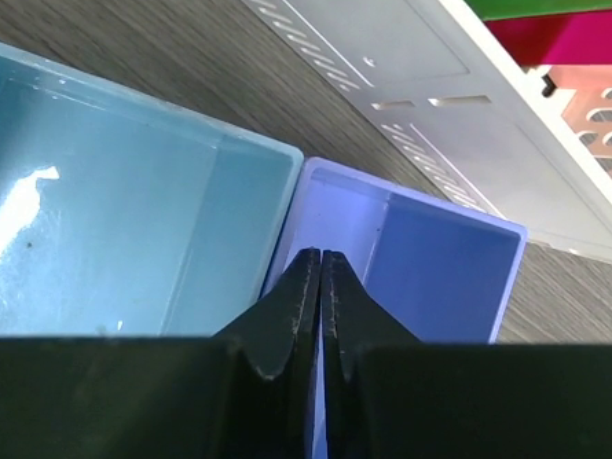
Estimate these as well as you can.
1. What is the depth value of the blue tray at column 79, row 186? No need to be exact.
173 millimeters
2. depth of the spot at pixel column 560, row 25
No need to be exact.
115 millimeters
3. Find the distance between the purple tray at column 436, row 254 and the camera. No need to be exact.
184 millimeters
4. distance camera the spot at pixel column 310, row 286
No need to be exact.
114 millimeters
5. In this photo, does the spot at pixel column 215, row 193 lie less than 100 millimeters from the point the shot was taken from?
nope
